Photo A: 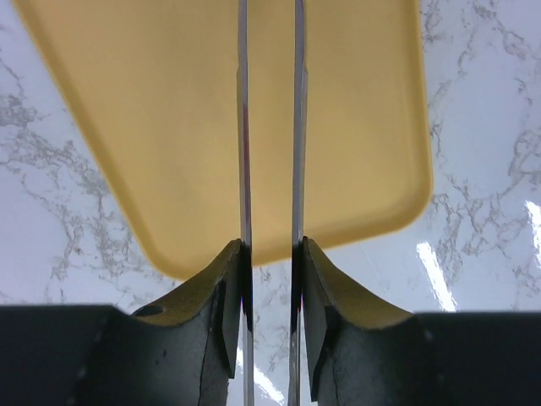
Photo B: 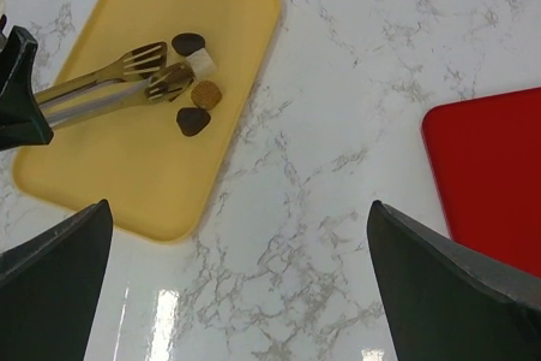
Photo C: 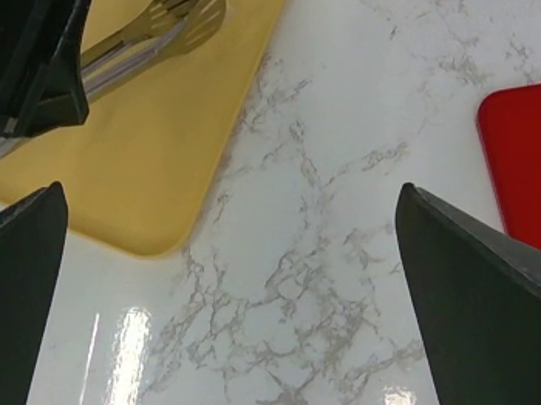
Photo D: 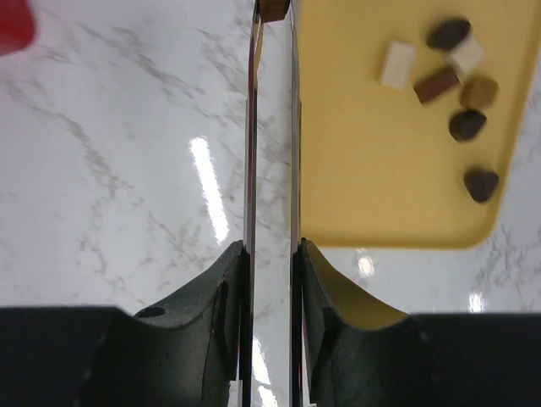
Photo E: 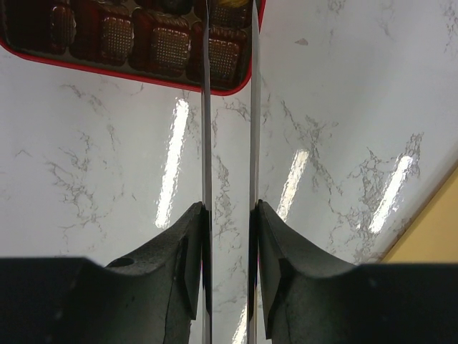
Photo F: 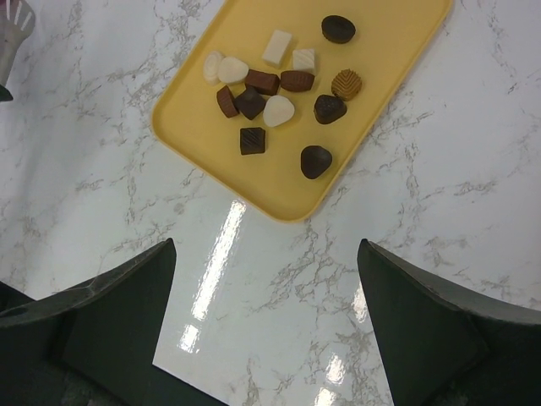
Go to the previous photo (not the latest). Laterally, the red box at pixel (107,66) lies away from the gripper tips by 9.0 cm to the left.
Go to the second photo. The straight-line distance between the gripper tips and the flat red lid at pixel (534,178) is 36.9 cm.
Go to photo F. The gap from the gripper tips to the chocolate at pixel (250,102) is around 24.0 cm.
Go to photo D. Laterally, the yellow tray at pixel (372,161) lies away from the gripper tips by 9.9 cm to the right.
